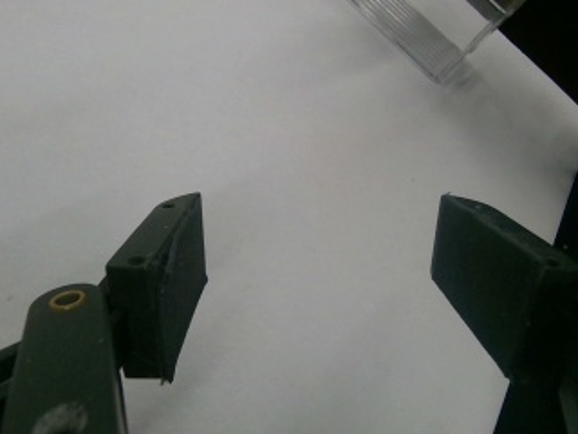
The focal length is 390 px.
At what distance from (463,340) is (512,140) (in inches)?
9.12

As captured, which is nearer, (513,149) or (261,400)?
(261,400)

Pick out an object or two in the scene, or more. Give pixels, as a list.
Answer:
- clear tray (428, 35)

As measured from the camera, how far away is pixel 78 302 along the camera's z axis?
6.7 cm

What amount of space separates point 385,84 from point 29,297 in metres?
0.278

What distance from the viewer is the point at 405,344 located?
19.9 cm

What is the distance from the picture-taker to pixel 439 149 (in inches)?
11.89

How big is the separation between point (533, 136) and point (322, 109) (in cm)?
25.7

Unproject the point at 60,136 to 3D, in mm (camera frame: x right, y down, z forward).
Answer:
(-100, -35, 168)

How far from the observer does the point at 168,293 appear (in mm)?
76

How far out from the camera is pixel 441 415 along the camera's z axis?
7.41 inches

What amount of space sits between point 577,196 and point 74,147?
0.402 m

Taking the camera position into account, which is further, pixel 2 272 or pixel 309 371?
pixel 309 371

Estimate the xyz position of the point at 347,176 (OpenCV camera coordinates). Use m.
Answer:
(0.035, -0.025, 0.240)

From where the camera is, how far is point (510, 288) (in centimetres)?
8.0

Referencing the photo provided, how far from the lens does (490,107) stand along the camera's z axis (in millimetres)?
378

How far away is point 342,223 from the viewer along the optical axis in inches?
8.62

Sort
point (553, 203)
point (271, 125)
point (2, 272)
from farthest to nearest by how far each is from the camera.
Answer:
point (553, 203) → point (271, 125) → point (2, 272)
